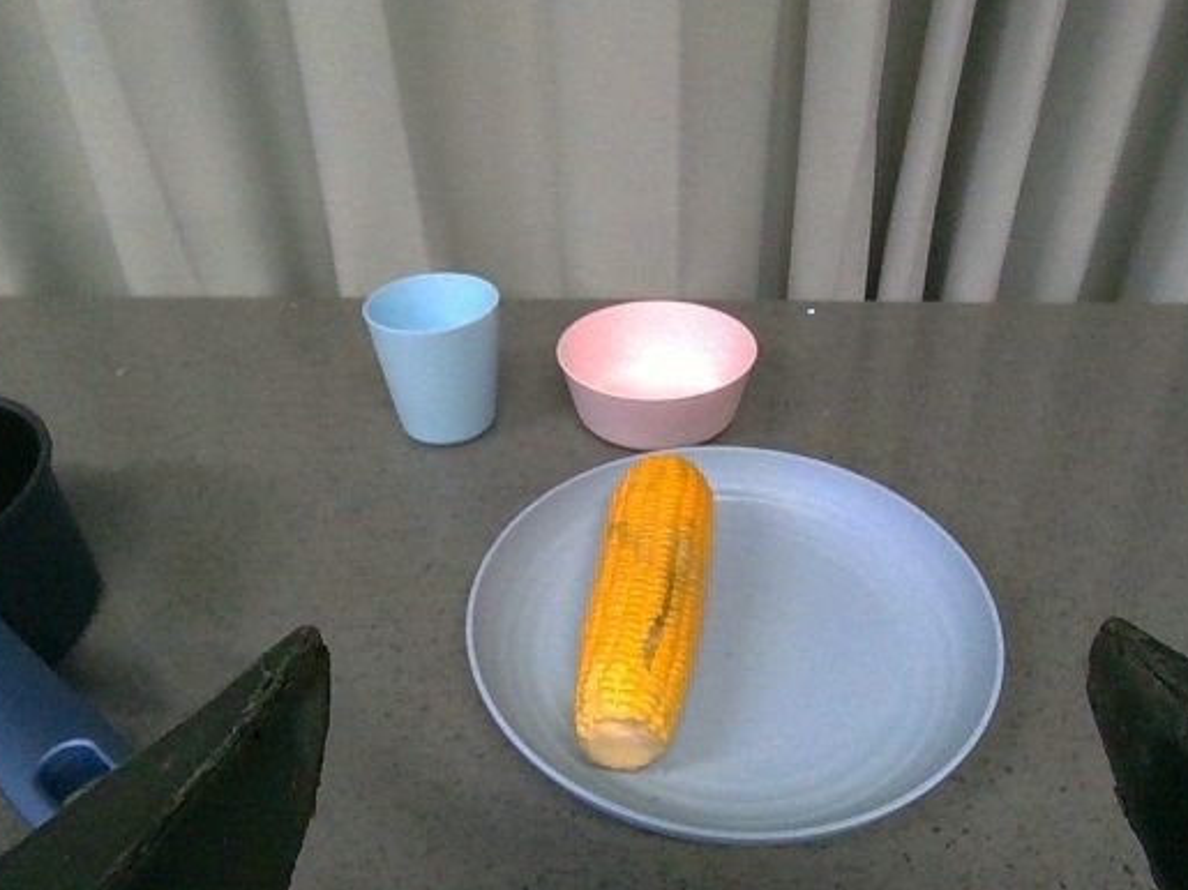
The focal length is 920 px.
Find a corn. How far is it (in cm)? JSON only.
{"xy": [647, 602], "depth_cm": 36.8}
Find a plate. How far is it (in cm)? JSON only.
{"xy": [847, 679], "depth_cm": 39.1}
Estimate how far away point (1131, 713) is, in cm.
9.2
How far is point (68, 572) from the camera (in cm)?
41.7
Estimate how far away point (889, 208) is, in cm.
68.7
